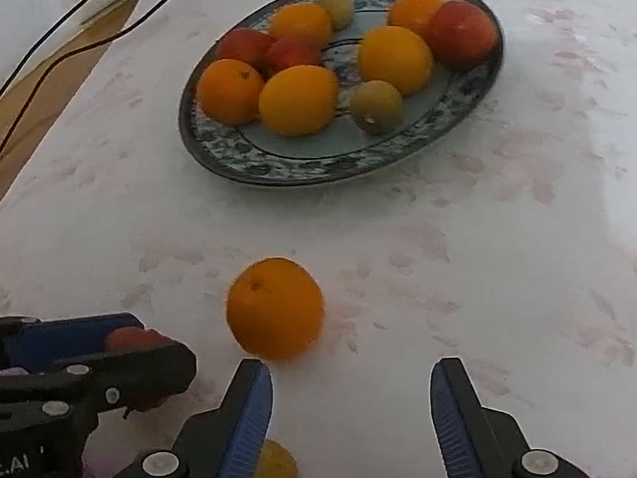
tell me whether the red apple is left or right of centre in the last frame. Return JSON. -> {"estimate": "right"}
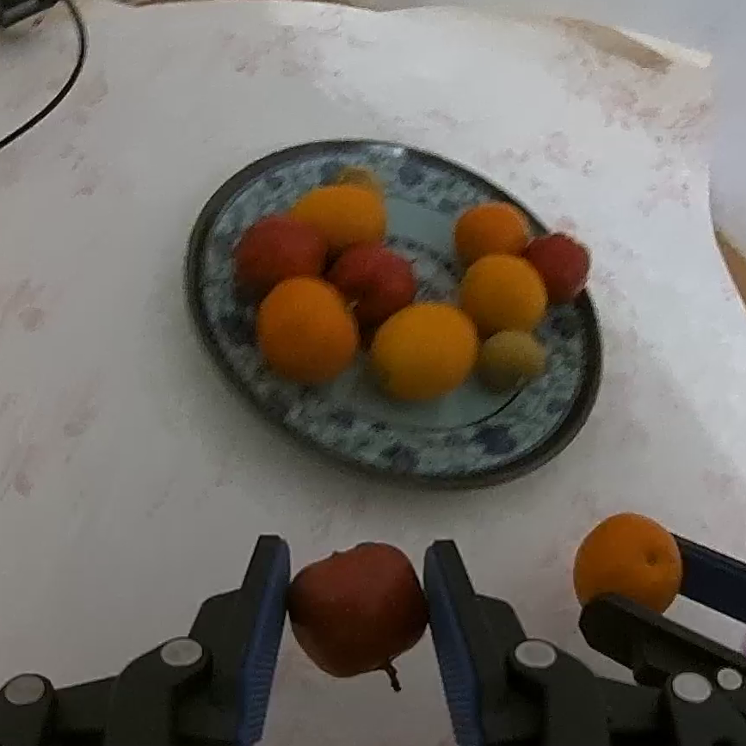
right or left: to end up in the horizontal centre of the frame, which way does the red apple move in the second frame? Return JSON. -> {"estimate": "left"}
